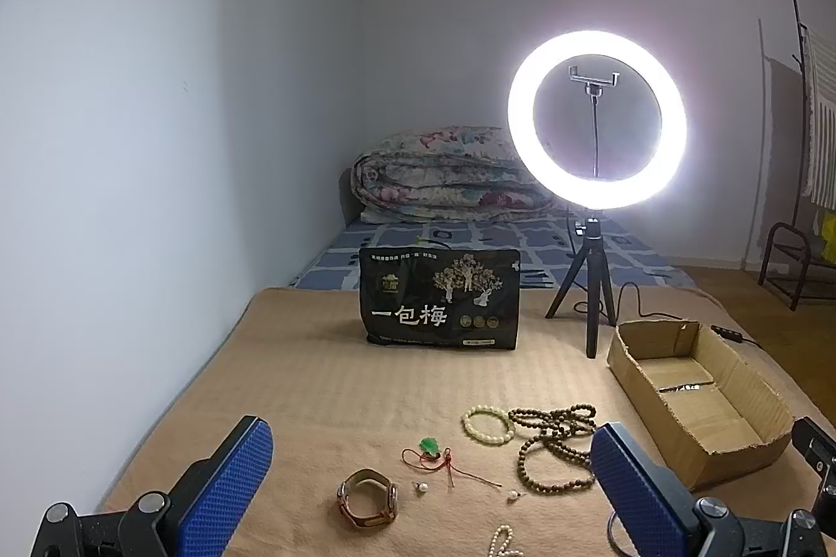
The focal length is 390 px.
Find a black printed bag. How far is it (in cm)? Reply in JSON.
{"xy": [459, 297], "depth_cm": 54.9}
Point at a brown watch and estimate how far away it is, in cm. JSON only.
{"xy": [382, 518], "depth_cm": 30.2}
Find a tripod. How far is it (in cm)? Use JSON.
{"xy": [591, 252], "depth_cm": 53.3}
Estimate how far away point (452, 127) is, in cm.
122.0
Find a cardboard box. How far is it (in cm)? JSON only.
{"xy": [716, 421], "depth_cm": 36.8}
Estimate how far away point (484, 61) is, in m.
1.40
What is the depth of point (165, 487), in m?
0.32
